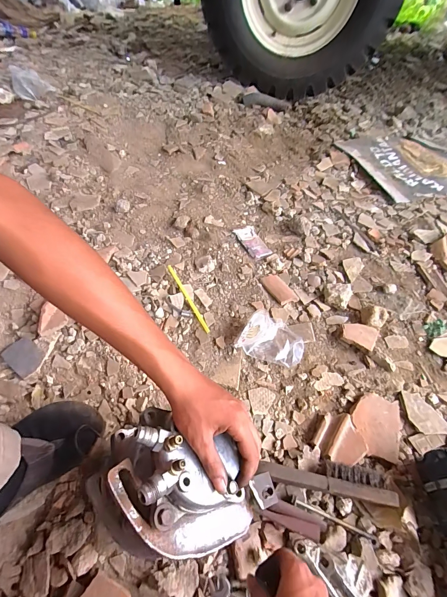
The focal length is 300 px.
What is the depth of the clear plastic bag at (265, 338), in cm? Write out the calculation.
Endpoints: (245, 326), (300, 362)
True size ~ 13.6 cm
Apparent size = sqrt((300 - 245)**2 + (362 - 326)**2) = 66 px
Distance = focal length * true size / apparent size = 300 * 13.6 / 66 = 61.8 cm
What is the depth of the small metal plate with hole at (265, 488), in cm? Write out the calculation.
Endpoints: (257, 474), (270, 506)
True size ~ 4.6 cm
Apparent size = sqrt((270 - 257)**2 + (506 - 474)**2) = 35 px
Distance = focal length * true size / apparent size = 300 * 4.6 / 35 = 39.4 cm
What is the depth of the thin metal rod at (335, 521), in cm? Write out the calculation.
Endpoints: (293, 499), (376, 541)
True size ~ 14.2 cm
Apparent size = sqrt((376 - 293)**2 + (541 - 499)**2) = 93 px
Distance = focal length * true size / apparent size = 300 * 14.2 / 93 = 45.8 cm
